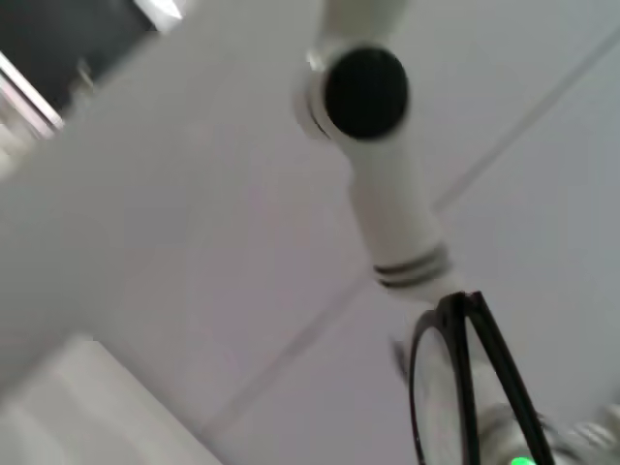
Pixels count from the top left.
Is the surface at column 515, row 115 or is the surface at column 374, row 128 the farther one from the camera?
The surface at column 515, row 115 is farther.
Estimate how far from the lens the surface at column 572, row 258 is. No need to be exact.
Estimated at 712 millimetres.
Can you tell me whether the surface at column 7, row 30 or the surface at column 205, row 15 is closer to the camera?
Looks like the surface at column 205, row 15.
